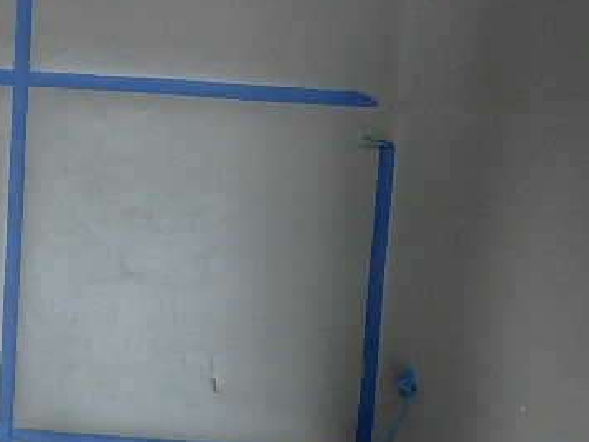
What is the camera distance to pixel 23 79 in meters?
0.486

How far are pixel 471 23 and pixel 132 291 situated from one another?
28.0cm

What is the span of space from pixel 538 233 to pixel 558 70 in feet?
0.346

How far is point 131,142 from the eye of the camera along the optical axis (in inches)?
19.43

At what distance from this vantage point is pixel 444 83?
19.54 inches

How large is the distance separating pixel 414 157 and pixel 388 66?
61 mm

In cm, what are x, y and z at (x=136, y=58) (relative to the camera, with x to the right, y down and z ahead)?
(-10.3, -10.5, 48.8)

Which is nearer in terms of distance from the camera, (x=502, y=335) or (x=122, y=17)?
(x=122, y=17)

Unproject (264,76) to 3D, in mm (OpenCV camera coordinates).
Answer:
(-19, -93, 492)

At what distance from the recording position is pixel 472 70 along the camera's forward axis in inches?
19.52

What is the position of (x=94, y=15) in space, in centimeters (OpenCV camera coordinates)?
(-12.9, -13.3, 48.4)

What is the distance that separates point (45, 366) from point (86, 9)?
0.784 ft

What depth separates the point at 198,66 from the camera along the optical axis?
490mm

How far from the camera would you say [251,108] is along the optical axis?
1.621 feet

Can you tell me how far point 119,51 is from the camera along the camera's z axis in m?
0.487

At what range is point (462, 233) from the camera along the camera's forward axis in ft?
1.665

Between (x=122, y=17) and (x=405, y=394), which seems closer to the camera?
(x=122, y=17)

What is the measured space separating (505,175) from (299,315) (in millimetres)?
162

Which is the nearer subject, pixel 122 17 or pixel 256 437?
pixel 122 17

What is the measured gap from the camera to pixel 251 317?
50.9 cm

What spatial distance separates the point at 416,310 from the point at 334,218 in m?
0.082
